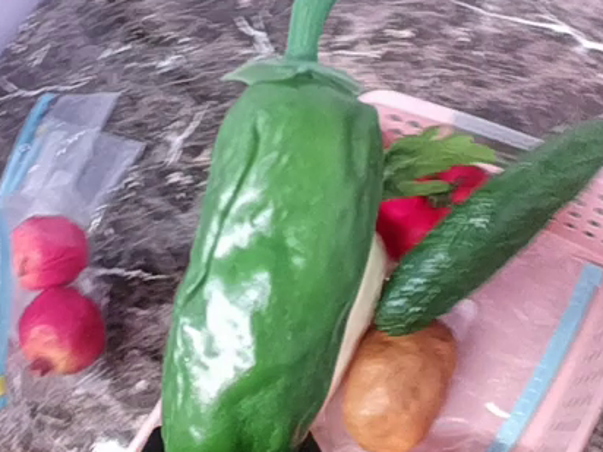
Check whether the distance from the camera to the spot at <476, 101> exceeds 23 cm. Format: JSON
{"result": true}

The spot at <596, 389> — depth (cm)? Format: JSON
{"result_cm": 21.4}

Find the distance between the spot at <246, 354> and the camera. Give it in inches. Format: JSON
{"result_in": 2.5}

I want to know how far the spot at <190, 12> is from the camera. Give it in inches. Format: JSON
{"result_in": 21.9}

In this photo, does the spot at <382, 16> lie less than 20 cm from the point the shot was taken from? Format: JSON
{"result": false}

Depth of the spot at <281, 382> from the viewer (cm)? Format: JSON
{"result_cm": 6.6}

